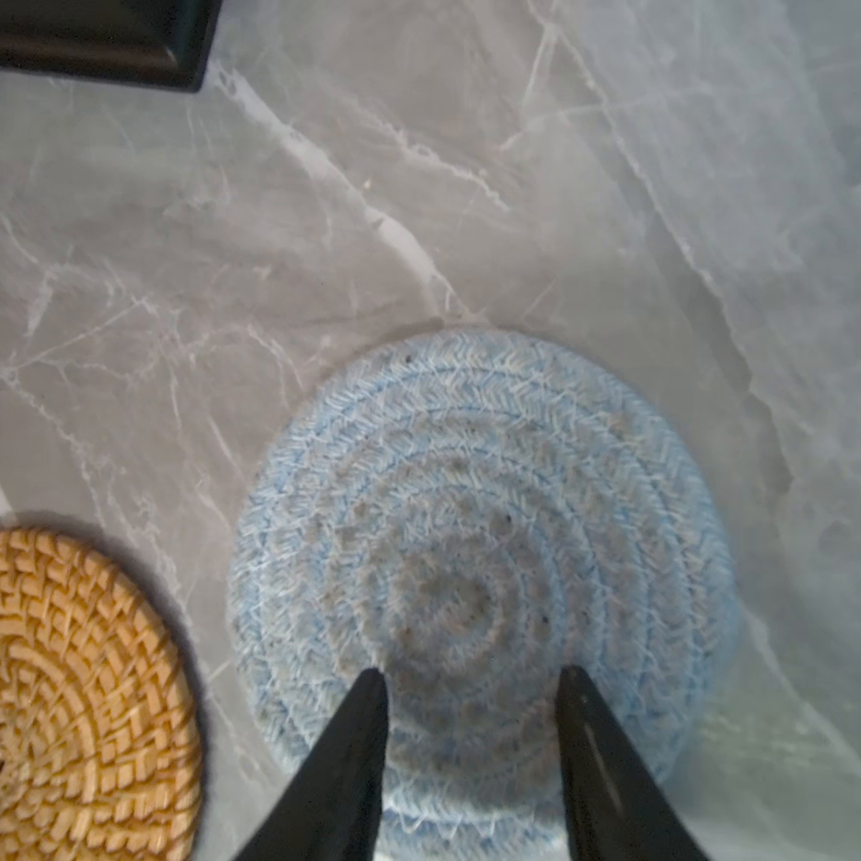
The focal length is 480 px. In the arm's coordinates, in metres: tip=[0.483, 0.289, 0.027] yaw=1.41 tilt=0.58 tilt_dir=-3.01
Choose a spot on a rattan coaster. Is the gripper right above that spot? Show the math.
Rattan coaster: at (20, 737)
Going straight down, the gripper lands at: (485, 671)
Error right in the picture ≈ -0.119 m
Error up in the picture ≈ -0.023 m
Picture right, in the arm's axes = (cos(yaw), sin(yaw)) = (cos(1.41), sin(1.41)) = (0.160, 0.987)
Picture up, in the arm's axes = (-sin(yaw), cos(yaw)) = (-0.987, 0.160)
Move = error right × picture right + error up × picture up = -0.119 × (0.160, 0.987) + (-0.023) × (-0.987, 0.160) = (0.004, -0.121) m
Target = tip + move = (0.483, 0.289) + (0.004, -0.121) = (0.487, 0.168) m
Distance to move = √(0.004² + (-0.121)²) = 0.121 m
Lined up (within 0.02 m)? 0.121 ≥ 0.02, so no
